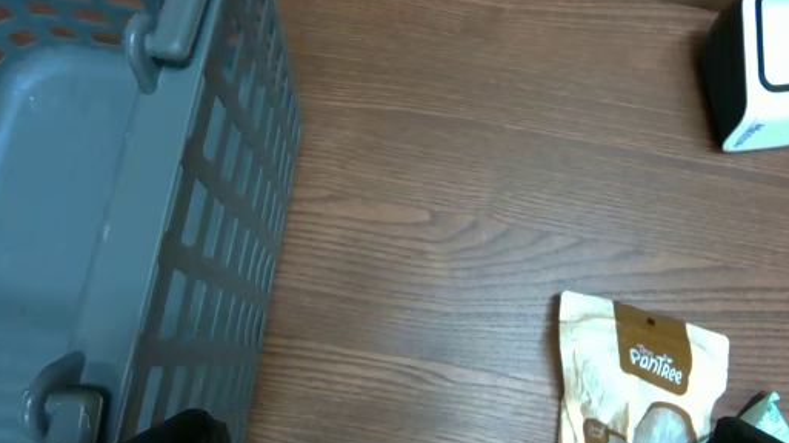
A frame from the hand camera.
Measured from the fingertips, the grey basket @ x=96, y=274 is 111 mm away.
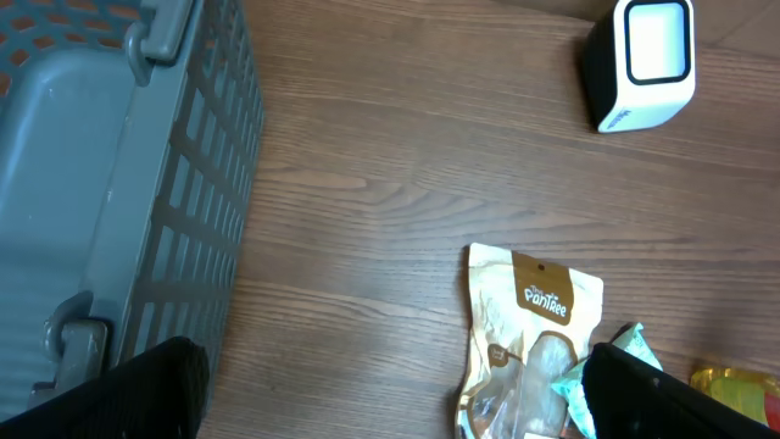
Measured from the fingertips, the grey basket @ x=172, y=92 is 143 mm away.
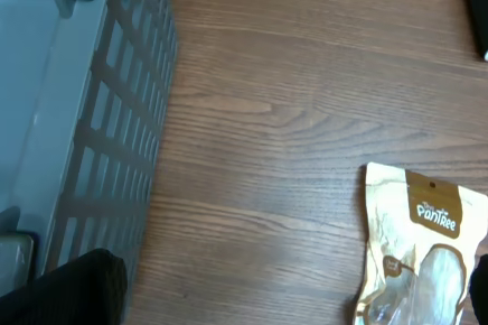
Measured from the fingertips, the grey basket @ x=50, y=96 is 129 mm away.
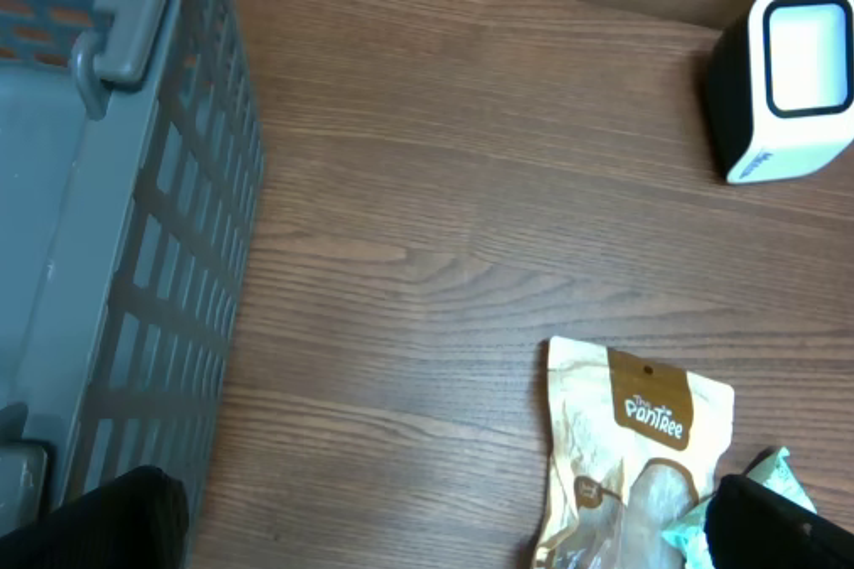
Measured from the fingertips, the grey basket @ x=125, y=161 is 136 mm away.
